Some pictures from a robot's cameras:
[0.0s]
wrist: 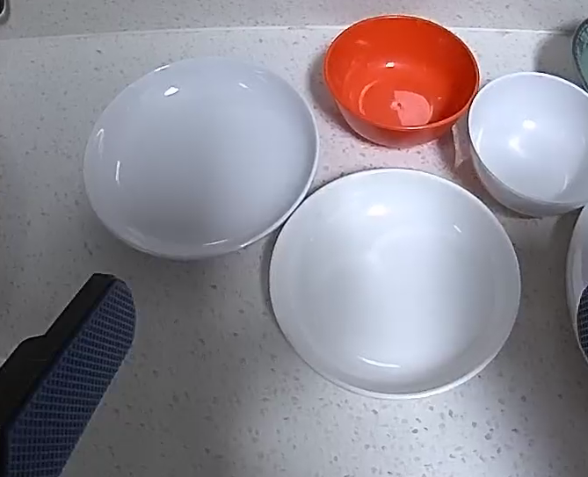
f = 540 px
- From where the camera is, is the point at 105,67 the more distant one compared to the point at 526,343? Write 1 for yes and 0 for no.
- 1
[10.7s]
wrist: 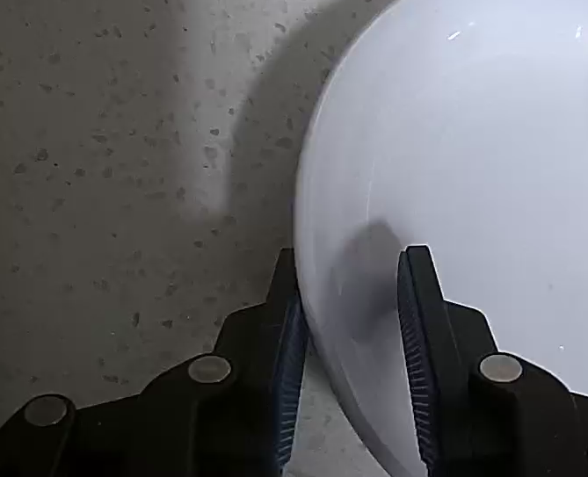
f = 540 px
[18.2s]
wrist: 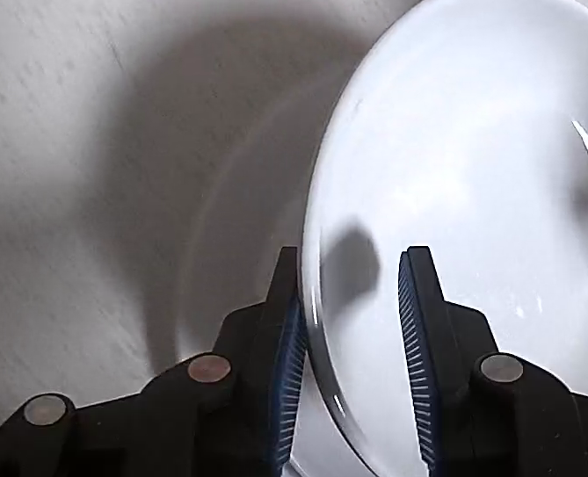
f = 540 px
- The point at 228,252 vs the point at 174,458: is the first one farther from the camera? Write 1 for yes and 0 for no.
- 1
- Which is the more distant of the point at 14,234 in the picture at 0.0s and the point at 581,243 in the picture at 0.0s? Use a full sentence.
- Checking the point at 14,234 in the picture at 0.0s against the point at 581,243 in the picture at 0.0s, the farther from the camera turns out to be the point at 14,234 in the picture at 0.0s.
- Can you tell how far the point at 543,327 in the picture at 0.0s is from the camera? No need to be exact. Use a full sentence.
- The camera is separated from the point at 543,327 in the picture at 0.0s by 0.34 metres.
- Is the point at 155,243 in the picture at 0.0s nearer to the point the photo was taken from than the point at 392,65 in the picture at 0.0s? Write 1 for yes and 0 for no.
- 1
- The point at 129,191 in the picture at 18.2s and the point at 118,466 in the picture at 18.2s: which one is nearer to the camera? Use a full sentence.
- In the comparison between the point at 129,191 in the picture at 18.2s and the point at 118,466 in the picture at 18.2s, the closer to the camera is the point at 118,466 in the picture at 18.2s.
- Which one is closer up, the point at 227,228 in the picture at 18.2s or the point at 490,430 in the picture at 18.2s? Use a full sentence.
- Comparing the point at 227,228 in the picture at 18.2s with the point at 490,430 in the picture at 18.2s, the nearer to the camera is the point at 490,430 in the picture at 18.2s.
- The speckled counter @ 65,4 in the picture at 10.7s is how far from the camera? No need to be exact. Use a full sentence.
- From the look of it, the speckled counter @ 65,4 in the picture at 10.7s is 0.17 metres from the camera.
